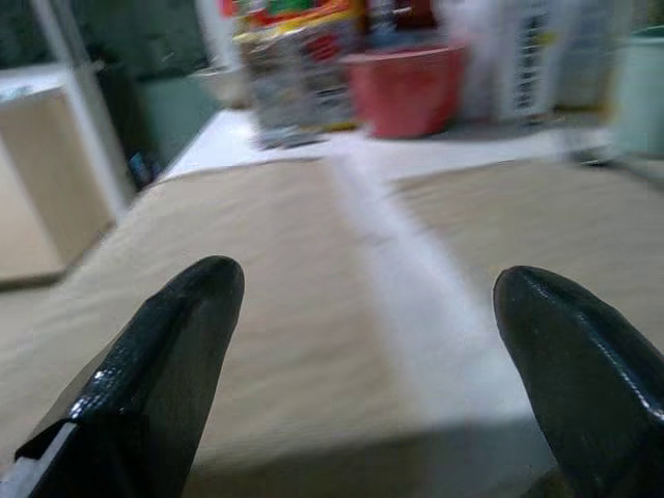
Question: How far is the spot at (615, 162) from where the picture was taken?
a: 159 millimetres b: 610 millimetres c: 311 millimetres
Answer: c

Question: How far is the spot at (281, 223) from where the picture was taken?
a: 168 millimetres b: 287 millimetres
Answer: b

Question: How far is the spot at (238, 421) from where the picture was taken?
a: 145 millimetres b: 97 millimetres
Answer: a

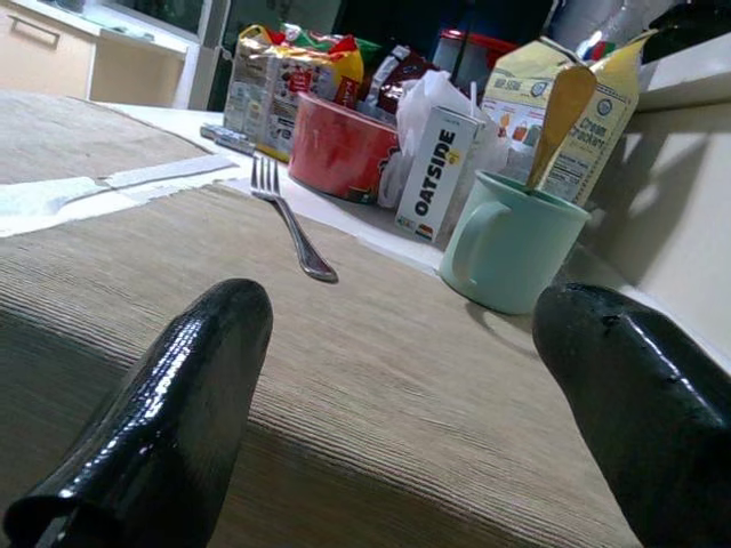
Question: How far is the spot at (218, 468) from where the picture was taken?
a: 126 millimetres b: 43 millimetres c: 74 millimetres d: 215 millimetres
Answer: c

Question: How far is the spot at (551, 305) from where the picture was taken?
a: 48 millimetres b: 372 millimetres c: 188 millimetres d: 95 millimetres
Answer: d

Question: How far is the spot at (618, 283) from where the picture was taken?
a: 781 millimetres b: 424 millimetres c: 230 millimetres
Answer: b

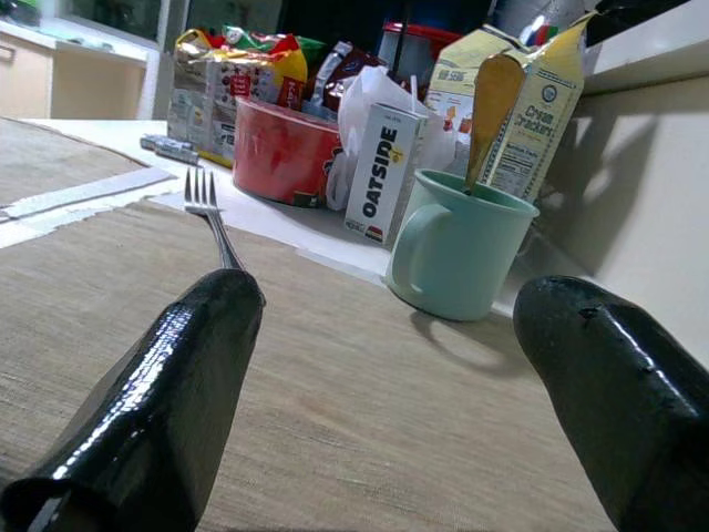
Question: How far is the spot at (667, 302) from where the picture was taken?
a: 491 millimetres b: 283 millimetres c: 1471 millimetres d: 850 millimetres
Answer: b

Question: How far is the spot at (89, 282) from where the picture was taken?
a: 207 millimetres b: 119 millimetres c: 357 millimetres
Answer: a

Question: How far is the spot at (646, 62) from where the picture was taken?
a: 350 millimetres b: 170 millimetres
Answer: a

